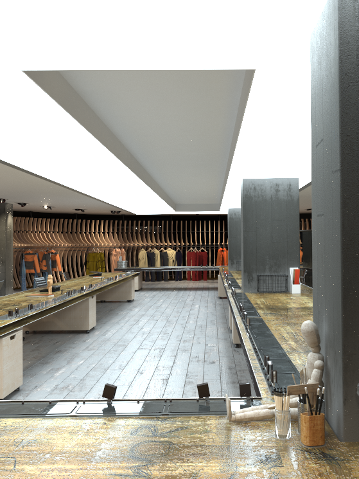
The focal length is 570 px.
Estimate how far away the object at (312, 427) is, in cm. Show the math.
Endpoints: (307, 412), (307, 446)
Real size ≈ 12.7 cm
Size in pixels = 446 − 412 = 34 px
Depth = focal length × real size ÷ size in pixels = 570 × 12.7 ÷ 34 = 212.9 cm
